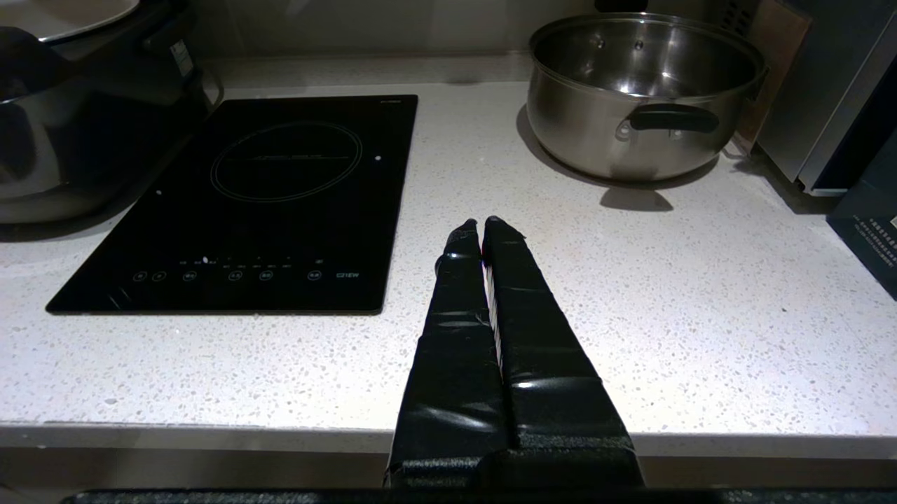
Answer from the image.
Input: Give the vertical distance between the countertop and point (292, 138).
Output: roughly 0mm
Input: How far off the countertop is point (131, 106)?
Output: roughly 84mm
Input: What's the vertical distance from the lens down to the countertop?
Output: roughly 314mm
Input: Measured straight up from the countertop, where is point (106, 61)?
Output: roughly 138mm
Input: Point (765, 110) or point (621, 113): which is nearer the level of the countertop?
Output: point (765, 110)
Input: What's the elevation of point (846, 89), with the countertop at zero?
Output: roughly 123mm
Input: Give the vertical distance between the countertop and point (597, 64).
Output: roughly 60mm
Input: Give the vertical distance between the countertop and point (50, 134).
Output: roughly 106mm
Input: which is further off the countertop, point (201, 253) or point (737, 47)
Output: point (737, 47)
